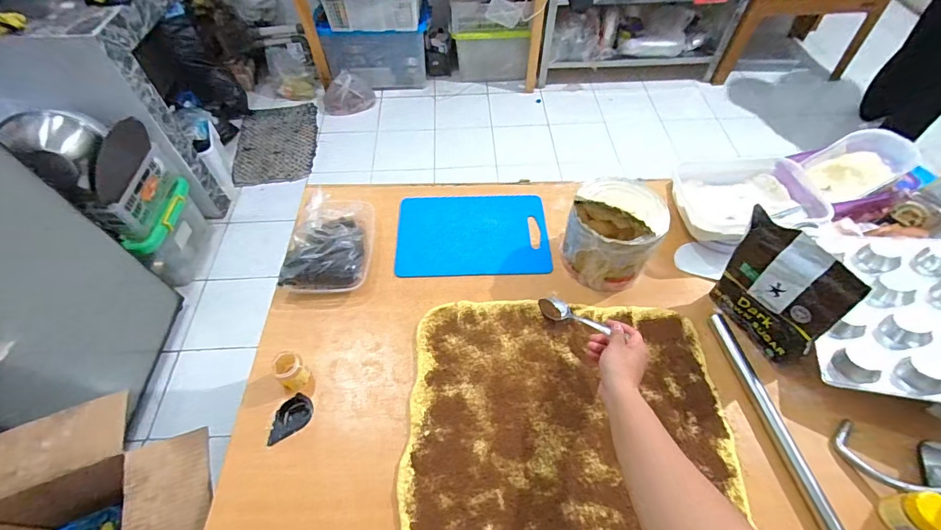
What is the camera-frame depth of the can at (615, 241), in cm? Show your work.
Opposite edges: (615, 177), (615, 292)
True span parallel to the image plane ≈ 19.8 cm
Span in pixels = 292 - 177 = 115 px
Focal length ≈ 420 px
Distance = focal length × true span / span in pixels = 420 × 19.8 / 115 = 72.3 cm
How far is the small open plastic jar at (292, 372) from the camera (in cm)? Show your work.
Opposite edges: (278, 354), (303, 390)
True span parallel to the image plane ≈ 6.6 cm
Span in pixels = √((303 - 278)² + (390 - 354)²) = 44 px
Distance = focal length × true span / span in pixels = 420 × 6.6 / 44 = 63.0 cm
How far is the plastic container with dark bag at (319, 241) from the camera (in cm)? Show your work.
Opposite edges: (322, 190), (296, 292)
True span parallel to the image plane ≈ 19.4 cm
Span in pixels = √((322 - 296)² + (292 - 190)²) = 105 px
Distance = focal length × true span / span in pixels = 420 × 19.4 / 105 = 77.6 cm
